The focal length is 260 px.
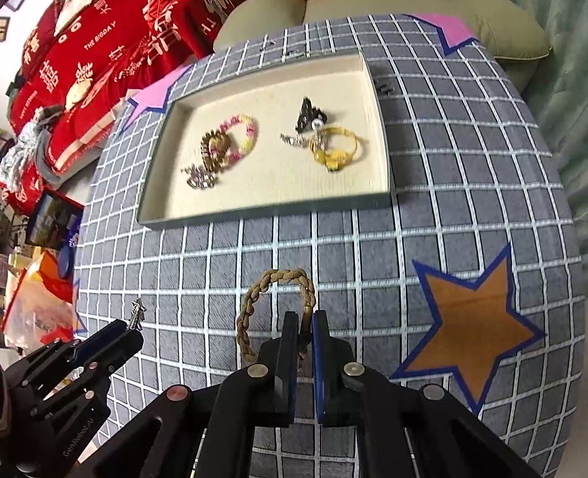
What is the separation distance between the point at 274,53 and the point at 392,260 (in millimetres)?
370

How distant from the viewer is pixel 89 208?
39.7 centimetres

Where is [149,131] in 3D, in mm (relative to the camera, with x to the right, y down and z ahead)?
(-265, -200, 396)

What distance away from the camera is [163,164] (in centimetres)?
32.8

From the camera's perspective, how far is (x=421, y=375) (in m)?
0.182

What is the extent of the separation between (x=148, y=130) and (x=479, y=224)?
51.8 cm

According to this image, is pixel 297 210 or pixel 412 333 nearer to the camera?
pixel 412 333

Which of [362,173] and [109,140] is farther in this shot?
[109,140]

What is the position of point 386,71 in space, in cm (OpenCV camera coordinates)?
(12.0, -22.4, 27.8)

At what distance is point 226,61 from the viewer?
0.386 meters

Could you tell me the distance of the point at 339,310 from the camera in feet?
0.720

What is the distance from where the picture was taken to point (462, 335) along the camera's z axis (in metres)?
0.180

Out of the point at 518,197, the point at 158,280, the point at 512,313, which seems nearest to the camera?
the point at 512,313

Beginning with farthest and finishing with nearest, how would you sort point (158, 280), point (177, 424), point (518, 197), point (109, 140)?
point (109, 140), point (158, 280), point (518, 197), point (177, 424)

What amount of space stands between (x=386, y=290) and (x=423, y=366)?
7.7 centimetres

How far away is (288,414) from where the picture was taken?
0.201 ft

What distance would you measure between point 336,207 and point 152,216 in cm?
23.6

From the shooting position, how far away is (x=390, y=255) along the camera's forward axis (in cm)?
21.9

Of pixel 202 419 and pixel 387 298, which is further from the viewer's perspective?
pixel 387 298

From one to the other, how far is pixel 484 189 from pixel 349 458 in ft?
0.964

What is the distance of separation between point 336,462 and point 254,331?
0.515 feet

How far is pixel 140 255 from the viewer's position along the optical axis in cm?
31.2

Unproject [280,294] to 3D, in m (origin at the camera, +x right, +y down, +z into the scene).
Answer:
(-0.013, 0.052, 0.240)
